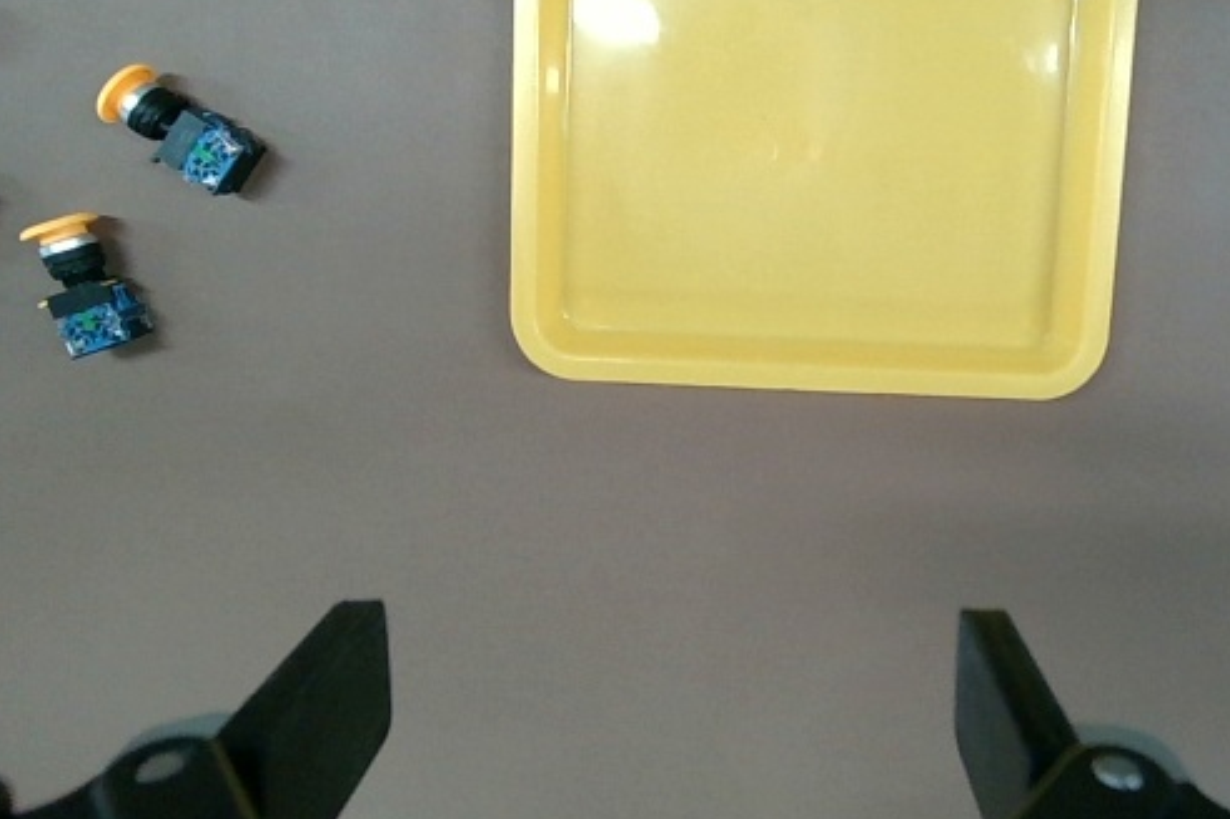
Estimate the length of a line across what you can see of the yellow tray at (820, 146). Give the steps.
Real size: about 33.7 cm
Edges: (514, 132), (1120, 158)
Apparent size = sqrt((1120 - 514)^2 + (158 - 132)^2) = 607 px
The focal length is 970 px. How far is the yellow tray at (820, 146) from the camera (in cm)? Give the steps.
Depth = focal length * real size / apparent size = 970 * 33.7 / 607 = 53.9 cm
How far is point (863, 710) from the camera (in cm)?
59.5
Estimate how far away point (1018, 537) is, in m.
0.58
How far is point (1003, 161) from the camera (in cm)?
55.7
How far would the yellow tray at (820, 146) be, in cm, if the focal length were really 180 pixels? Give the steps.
Depth = focal length * real size / apparent size = 180 * 33.7 / 607 = 10.0 cm
